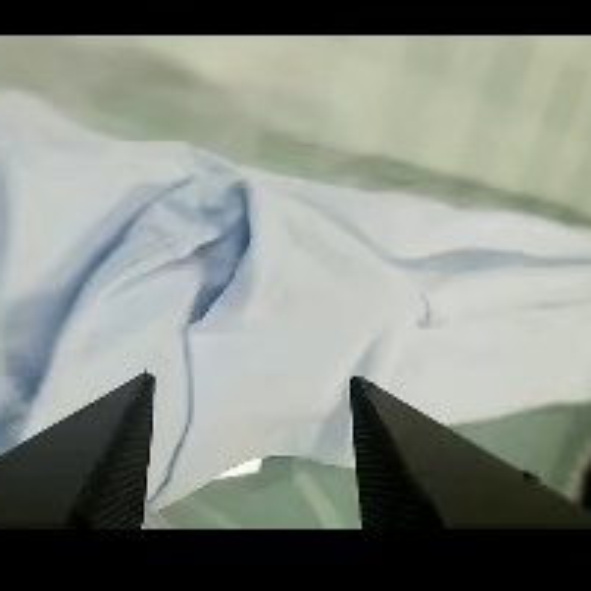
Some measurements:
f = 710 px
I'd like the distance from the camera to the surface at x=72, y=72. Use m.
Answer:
Around 0.243 m.
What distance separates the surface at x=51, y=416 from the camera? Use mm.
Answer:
That's 301 mm.
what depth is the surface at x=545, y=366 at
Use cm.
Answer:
Somewhere near 62.1 cm.
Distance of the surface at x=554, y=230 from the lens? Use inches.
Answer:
About 21.2 in from the camera.
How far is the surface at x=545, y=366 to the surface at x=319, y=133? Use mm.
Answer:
Estimated: 377 mm.
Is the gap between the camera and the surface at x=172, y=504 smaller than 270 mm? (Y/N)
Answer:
N
